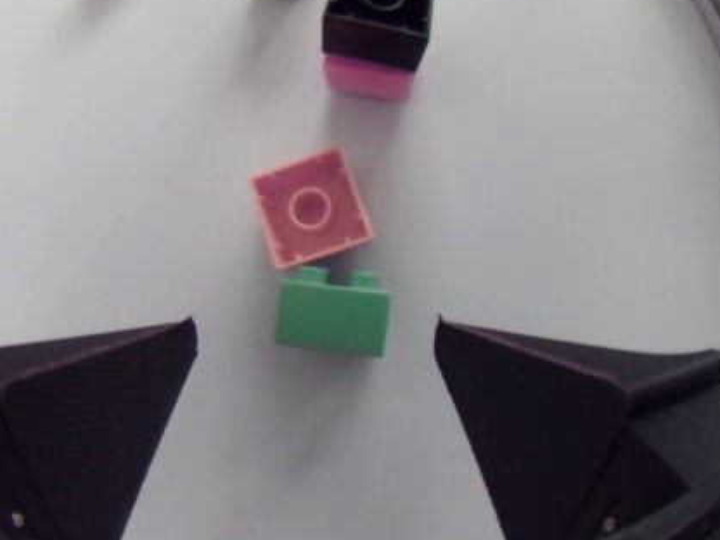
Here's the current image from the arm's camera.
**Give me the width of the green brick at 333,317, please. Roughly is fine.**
Roughly 2cm.

